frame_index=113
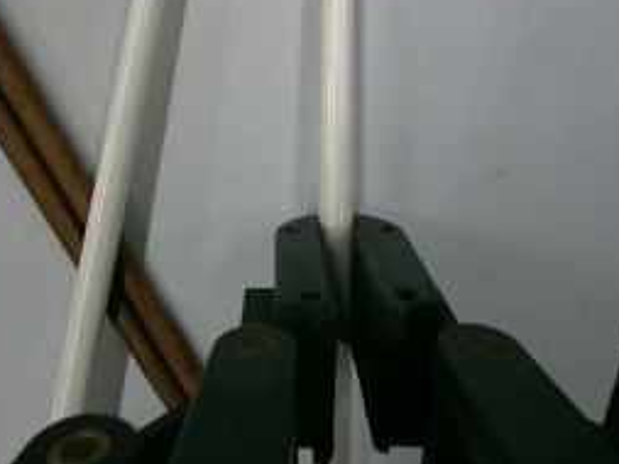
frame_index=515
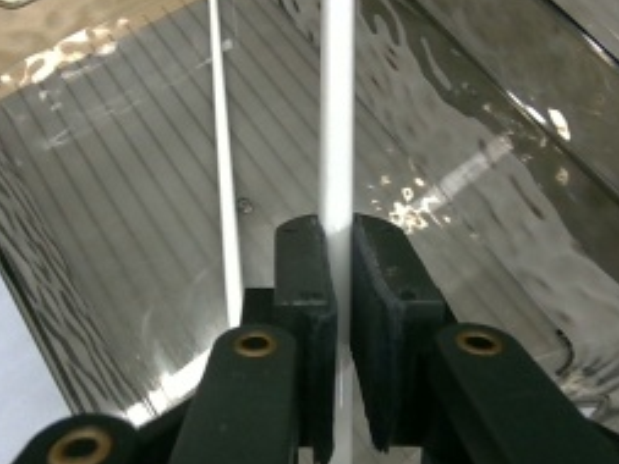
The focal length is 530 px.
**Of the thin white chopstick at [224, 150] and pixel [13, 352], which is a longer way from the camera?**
the thin white chopstick at [224, 150]

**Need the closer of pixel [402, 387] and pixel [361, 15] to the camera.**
pixel [402, 387]

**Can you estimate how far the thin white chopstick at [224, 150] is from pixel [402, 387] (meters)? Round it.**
approximately 0.18 meters

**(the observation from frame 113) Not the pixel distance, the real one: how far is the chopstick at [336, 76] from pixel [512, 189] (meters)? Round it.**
approximately 0.04 meters

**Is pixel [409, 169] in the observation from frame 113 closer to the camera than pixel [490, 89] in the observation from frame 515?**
yes

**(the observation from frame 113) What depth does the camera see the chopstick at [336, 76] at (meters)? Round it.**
approximately 0.10 meters

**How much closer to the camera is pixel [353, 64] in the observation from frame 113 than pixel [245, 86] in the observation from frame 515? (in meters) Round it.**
0.14 meters

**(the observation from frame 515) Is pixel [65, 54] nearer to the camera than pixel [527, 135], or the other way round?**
pixel [527, 135]

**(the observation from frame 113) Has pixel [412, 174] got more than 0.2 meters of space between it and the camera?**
no

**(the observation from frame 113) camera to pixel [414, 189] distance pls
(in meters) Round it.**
approximately 0.11 meters

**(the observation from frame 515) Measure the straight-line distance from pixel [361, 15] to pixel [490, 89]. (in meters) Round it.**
approximately 0.07 meters

